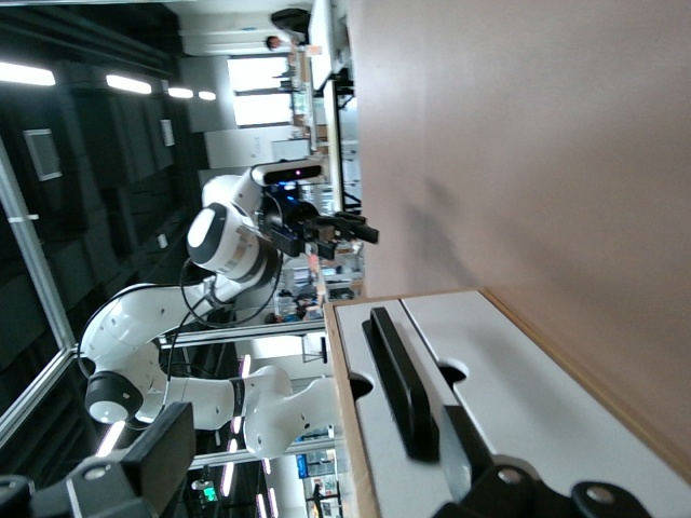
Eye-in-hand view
Point [636, 362] — depth? In m, please. Leave out the unit.
Answer: 0.287
depth from camera for point [382, 498]
In m, please. Leave out the unit.
Answer: 0.243
Tell me the distance from the viewpoint to point [473, 313]. In m, please. Leave out the unit.
Answer: 0.457
Which is the far one, point [586, 84] or point [19, 220]?
Answer: point [19, 220]
What depth would a depth sensor at the camera report for point [201, 258]? In m, please. Leave out the unit.
Answer: 0.632
what is distance of point [390, 139] to the camera
In m, please. Leave out the unit.
Answer: 0.965
